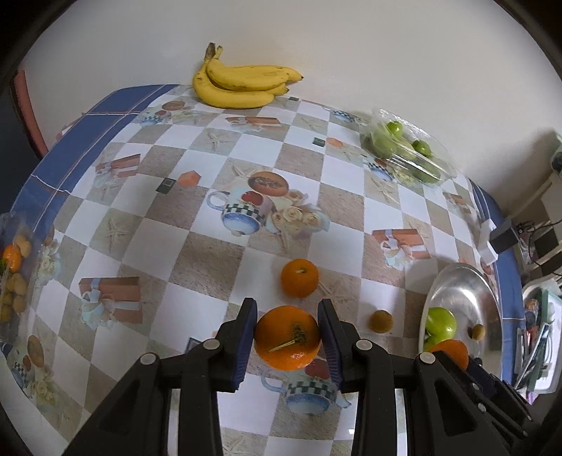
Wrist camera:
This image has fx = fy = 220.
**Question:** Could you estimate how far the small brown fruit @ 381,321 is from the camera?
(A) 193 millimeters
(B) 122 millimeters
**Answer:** (A) 193 millimeters

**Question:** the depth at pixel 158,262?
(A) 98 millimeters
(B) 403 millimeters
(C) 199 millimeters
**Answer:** (C) 199 millimeters

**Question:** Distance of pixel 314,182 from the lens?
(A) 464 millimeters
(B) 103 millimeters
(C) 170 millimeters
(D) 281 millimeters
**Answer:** (D) 281 millimeters

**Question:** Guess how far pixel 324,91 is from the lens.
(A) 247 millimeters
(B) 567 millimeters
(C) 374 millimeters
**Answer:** (C) 374 millimeters

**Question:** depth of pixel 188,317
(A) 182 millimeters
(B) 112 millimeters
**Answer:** (A) 182 millimeters

